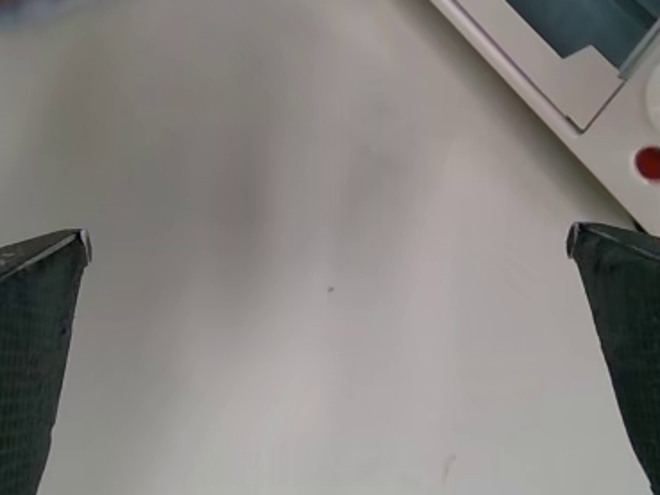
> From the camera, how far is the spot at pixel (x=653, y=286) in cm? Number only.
8.3
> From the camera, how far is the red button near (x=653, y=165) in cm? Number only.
28.3
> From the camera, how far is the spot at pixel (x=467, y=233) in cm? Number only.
28.7
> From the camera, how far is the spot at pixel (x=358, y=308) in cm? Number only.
25.1
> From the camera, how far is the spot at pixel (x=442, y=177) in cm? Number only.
30.2
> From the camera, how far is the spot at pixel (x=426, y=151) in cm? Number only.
31.0
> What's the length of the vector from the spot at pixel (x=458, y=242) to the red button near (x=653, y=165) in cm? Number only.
8.4
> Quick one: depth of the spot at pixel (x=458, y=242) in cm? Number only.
28.3
